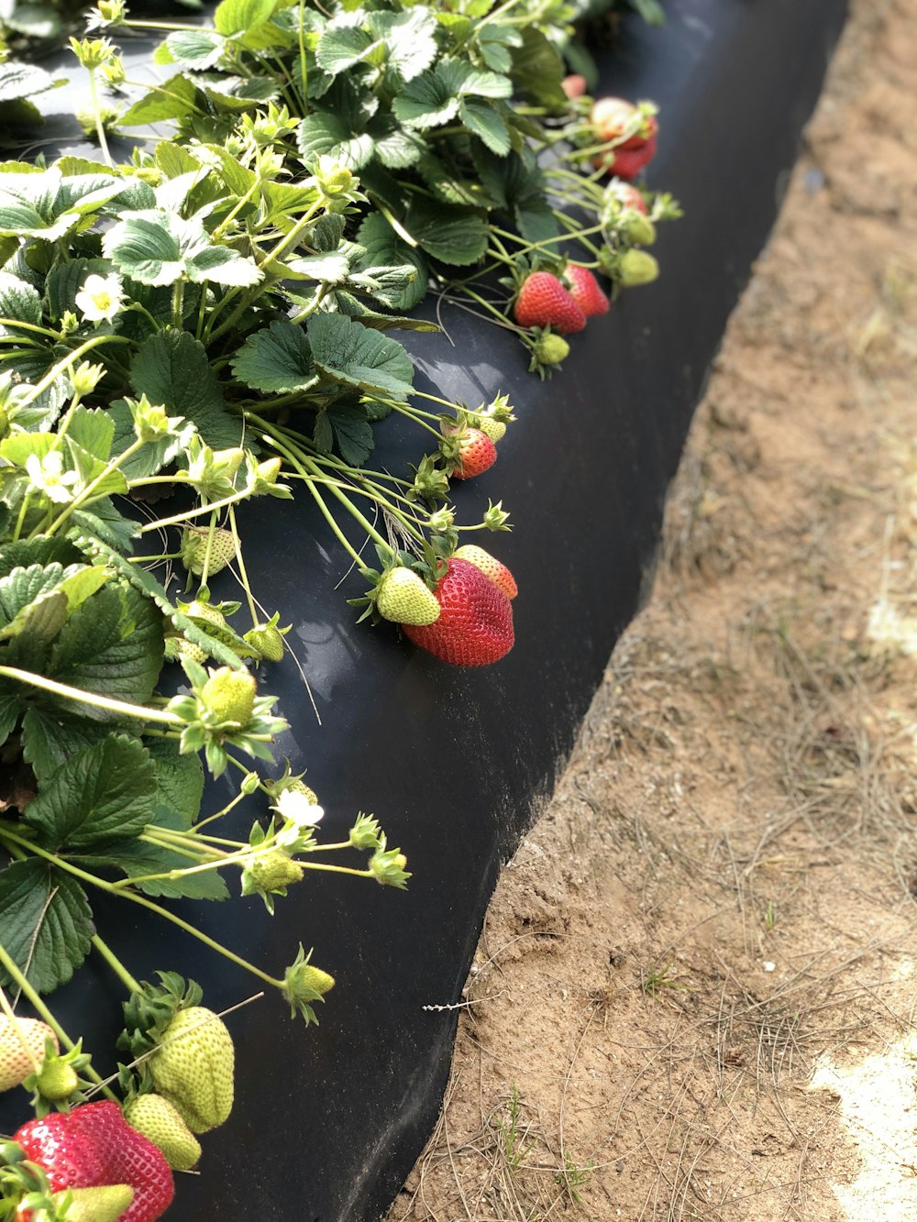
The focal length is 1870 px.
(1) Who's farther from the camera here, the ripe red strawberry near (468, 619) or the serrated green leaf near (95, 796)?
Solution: the ripe red strawberry
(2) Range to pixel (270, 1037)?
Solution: around 26.5 inches
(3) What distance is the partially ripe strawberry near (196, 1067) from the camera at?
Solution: around 24.2 inches
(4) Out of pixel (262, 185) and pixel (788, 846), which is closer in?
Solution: pixel (262, 185)
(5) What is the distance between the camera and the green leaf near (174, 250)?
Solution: around 27.9 inches
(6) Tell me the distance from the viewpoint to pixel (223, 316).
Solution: around 30.7 inches
